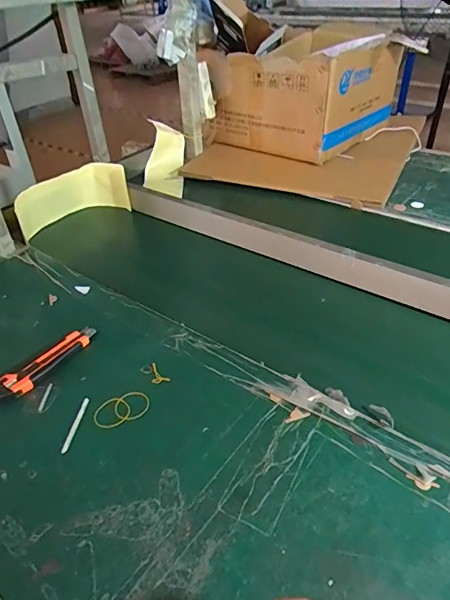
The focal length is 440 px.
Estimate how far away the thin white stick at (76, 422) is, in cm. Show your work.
Edge pixels: (87, 397), (62, 455)
Real span ~ 7.6 cm
Span in pixels = sqrt((87 - 62)**2 + (455 - 397)**2) = 63 px
Distance from the camera = focal length * real span / span in pixels = 440 * 7.6 / 63 = 53.1 cm
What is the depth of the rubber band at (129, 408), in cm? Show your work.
Edge pixels: (114, 406), (149, 406)
Real span ~ 4.4 cm
Span in pixels = 149 - 114 = 35 px
Distance from the camera = focal length * real span / span in pixels = 440 * 4.4 / 35 = 55.3 cm
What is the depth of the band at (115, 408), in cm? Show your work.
Edge pixels: (93, 413), (129, 413)
Real span ~ 4.5 cm
Span in pixels = 129 - 93 = 36 px
Distance from the camera = focal length * real span / span in pixels = 440 * 4.5 / 36 = 55.0 cm
